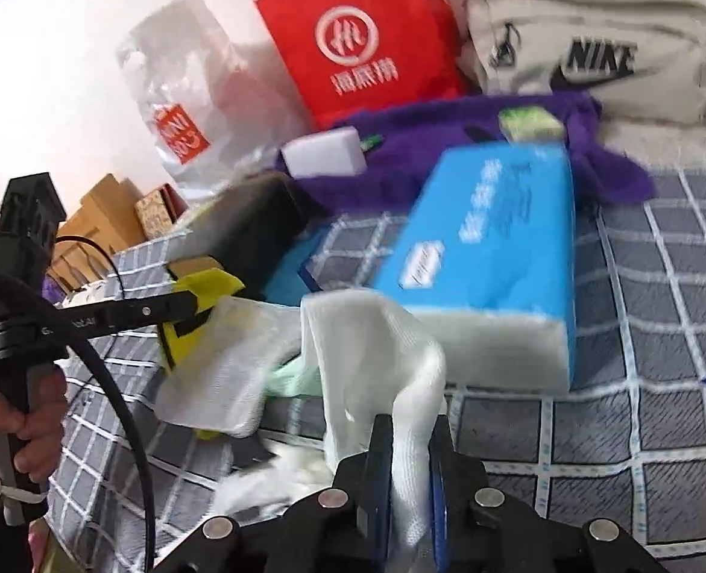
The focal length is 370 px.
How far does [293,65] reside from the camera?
18.76 inches

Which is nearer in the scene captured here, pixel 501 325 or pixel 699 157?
pixel 501 325

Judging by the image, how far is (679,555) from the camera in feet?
0.206

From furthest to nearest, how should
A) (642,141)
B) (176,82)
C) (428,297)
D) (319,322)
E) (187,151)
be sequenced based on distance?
(187,151), (176,82), (642,141), (428,297), (319,322)

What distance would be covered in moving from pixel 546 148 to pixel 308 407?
0.215 m

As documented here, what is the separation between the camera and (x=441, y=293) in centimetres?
14.7

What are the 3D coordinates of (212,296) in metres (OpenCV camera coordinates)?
(-0.098, 0.005, 0.247)

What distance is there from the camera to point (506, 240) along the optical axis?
0.152 metres

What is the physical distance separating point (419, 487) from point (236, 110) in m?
0.543

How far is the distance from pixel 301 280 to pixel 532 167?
19.3cm

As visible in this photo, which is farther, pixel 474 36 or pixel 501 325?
pixel 474 36

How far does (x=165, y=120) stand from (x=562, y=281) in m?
0.578

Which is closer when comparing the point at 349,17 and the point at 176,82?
the point at 349,17

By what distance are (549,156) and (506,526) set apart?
20.7 cm

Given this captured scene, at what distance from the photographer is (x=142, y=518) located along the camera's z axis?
0.183 meters

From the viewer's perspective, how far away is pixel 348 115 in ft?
1.649

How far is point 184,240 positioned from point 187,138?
10.97 inches

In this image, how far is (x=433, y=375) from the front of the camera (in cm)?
10.0

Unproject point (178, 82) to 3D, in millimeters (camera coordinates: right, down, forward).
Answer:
(-265, -303, 443)

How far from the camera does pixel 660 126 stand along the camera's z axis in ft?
0.960

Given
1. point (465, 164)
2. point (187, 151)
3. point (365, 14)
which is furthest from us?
point (187, 151)

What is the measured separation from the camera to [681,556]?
62 millimetres

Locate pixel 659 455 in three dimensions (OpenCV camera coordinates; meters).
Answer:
(0.117, 0.063, 0.095)
